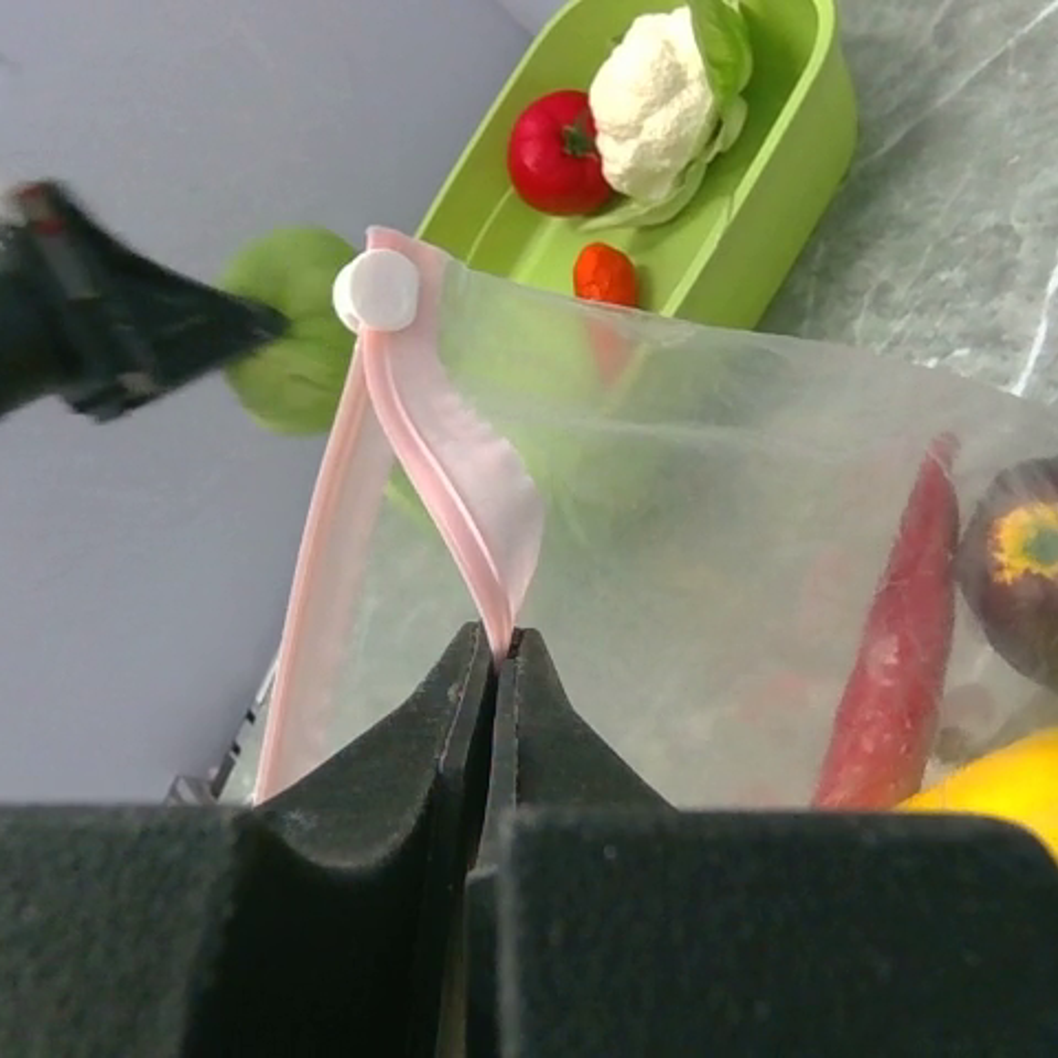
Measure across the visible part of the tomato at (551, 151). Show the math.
Physical size ≈ 7.6 cm
Opposite edges: (538, 99), (568, 214)
Size in the image = √((568 − 538)² + (214 − 99)²) = 119 px
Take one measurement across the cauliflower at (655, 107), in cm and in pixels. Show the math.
Physical size ≈ 7.4 cm
Opposite edges: (594, 120), (713, 96)
Size in the image = √((713 − 594)² + (120 − 96)²) = 121 px
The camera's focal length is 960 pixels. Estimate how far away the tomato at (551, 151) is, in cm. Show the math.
Depth = focal length × physical size ÷ size in the image = 960 × 7.6 ÷ 119 = 61.3 cm
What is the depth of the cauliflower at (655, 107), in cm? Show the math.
Depth = focal length × physical size ÷ size in the image = 960 × 7.4 ÷ 121 = 58.7 cm
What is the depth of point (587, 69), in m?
0.659
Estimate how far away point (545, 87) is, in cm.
66.0
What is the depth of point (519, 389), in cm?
20.3
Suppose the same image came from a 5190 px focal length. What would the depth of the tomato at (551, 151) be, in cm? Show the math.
Depth = focal length × physical size ÷ size in the image = 5190 × 7.6 ÷ 119 = 331.5 cm
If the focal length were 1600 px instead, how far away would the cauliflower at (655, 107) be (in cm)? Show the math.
Depth = focal length × physical size ÷ size in the image = 1600 × 7.4 ÷ 121 = 97.9 cm
